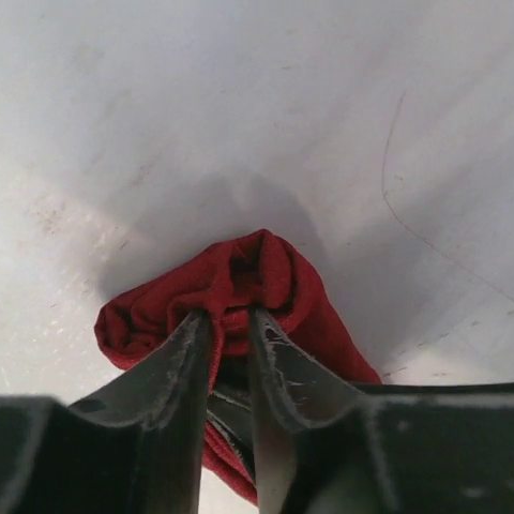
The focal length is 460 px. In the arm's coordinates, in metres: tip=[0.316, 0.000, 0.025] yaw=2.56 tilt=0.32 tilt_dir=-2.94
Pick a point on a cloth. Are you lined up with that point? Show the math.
Cloth: at (250, 270)
Spot straight below the gripper: (223, 313)
Error right in the picture: about 0.011 m
Error up in the picture: about 0.011 m
Picture right, in the arm's axes = (cos(yaw), sin(yaw)) = (cos(2.56), sin(2.56)) = (-0.836, 0.549)
Picture up, in the arm's axes = (-sin(yaw), cos(yaw)) = (-0.549, -0.836)
Move = error right * picture right + error up * picture up = 0.011 * (-0.836, 0.549) + 0.011 * (-0.549, -0.836) = (-0.015, -0.003) m
Goal = tip + move = (0.316, 0.000) + (-0.015, -0.003) = (0.301, -0.003) m
Distance to move = sqrt((-0.015)^2 + (-0.003)^2) = 0.015 m
Lined up (within 0.02 m)? 0.015 < 0.02, so yes
